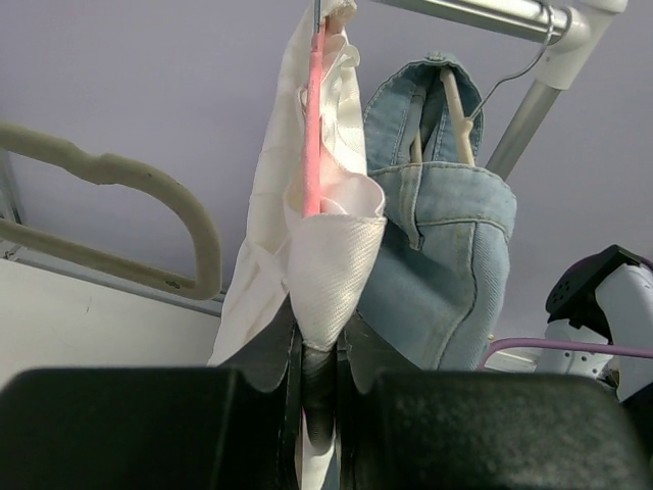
Measured from the camera, the closer of the point at 396,251 and the point at 596,154 is the point at 396,251.
The direct distance between the point at 459,188 and the point at 328,347 works out to 6.6 inches.
The range from the camera to the point at 315,360 is 4.1 inches.
Ranking the point at 185,232 and the point at 586,107 by depth, the farther comes out as the point at 185,232.
Going straight from the point at 596,154 to the point at 396,251 covers 15.2 inches.
Straight-line distance, the point at 315,360 to the point at 185,232: 23.8 inches.
